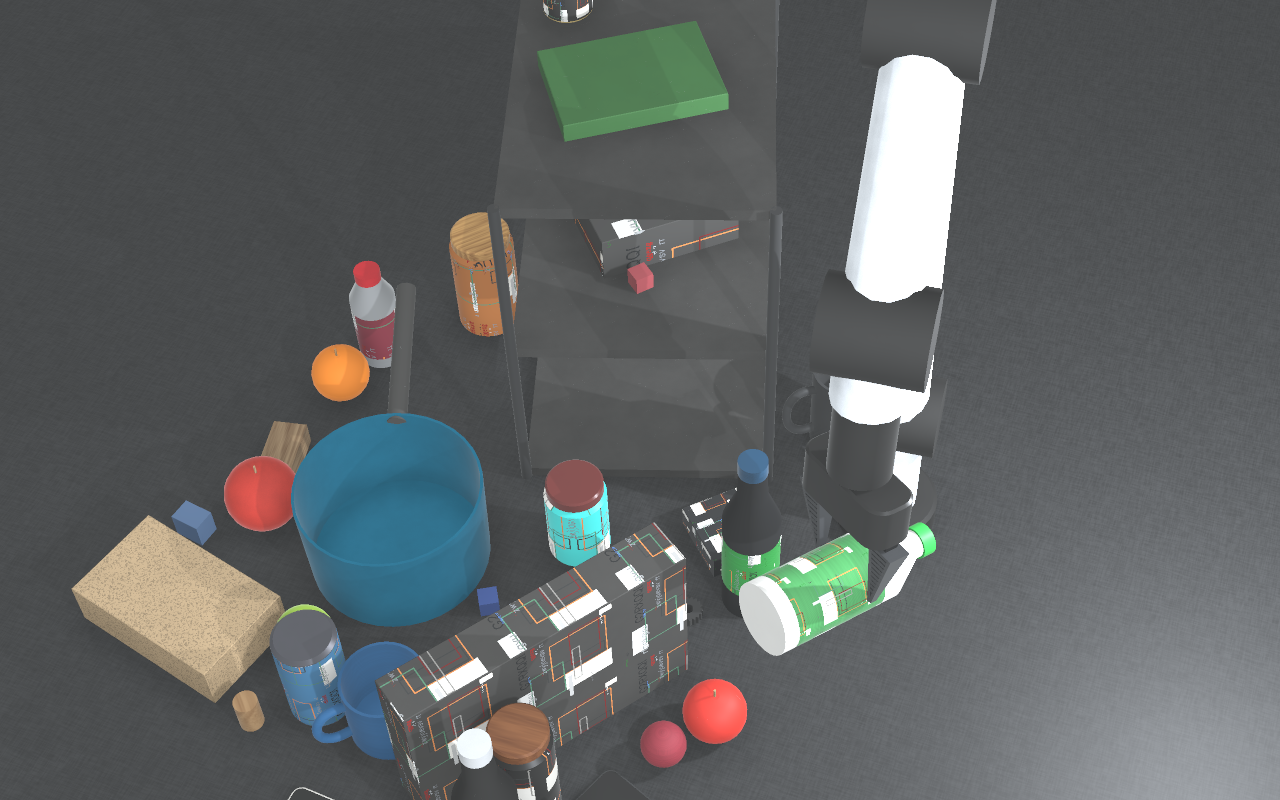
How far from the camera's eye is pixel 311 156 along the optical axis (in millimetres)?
2447

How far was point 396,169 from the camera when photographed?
2.43m

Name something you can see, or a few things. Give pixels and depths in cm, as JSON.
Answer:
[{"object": "jar", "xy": [480, 274], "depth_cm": 214.6}]

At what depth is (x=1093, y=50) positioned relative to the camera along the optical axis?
99.74 inches

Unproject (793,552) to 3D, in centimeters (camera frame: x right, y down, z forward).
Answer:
(16.5, 16.4, 202.2)

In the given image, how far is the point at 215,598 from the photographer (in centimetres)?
193.9

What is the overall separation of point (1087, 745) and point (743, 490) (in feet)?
1.41

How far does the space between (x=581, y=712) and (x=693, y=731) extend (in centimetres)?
11.2

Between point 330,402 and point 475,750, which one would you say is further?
point 330,402

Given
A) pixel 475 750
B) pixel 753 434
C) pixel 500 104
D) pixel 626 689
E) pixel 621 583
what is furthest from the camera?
pixel 500 104

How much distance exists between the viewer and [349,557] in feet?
6.66

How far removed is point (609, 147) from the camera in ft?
6.00

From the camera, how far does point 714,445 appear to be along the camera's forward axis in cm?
210.2

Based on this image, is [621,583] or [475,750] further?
[621,583]

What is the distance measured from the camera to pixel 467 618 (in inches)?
77.97

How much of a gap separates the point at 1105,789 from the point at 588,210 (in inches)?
29.67

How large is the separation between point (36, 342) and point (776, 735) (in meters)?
1.02

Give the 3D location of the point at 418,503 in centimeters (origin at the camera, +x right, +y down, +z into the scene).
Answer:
(-24.5, 11.4, 207.5)
